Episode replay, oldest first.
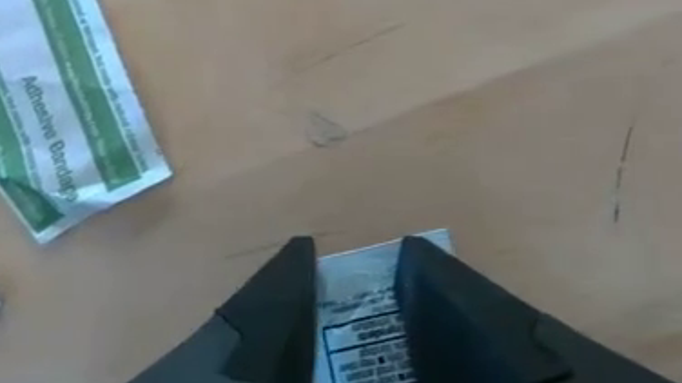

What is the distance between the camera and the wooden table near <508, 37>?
about 111 millimetres

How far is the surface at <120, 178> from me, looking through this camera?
about 113 millimetres

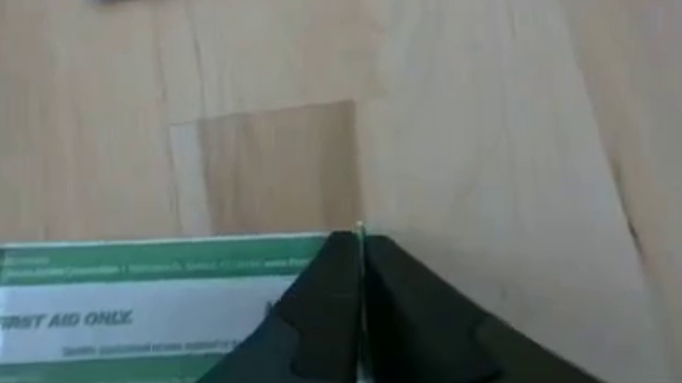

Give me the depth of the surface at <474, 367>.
about 64 millimetres

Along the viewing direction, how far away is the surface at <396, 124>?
about 97 millimetres

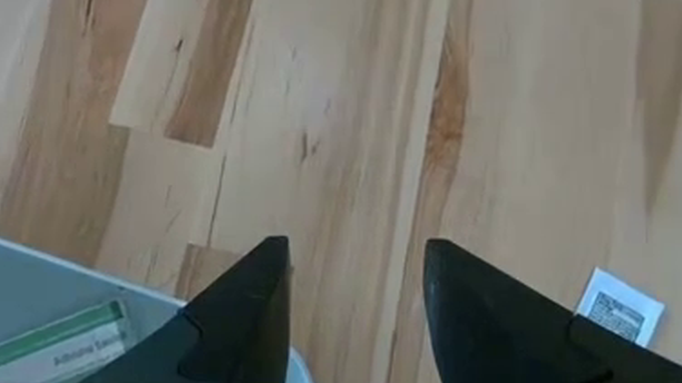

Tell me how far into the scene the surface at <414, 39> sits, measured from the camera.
about 264 millimetres

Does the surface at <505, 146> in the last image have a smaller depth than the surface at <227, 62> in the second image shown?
no

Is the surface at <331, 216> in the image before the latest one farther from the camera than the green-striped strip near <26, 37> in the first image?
no

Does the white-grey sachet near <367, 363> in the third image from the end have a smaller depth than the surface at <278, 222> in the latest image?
yes

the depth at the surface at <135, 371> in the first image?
about 111 millimetres

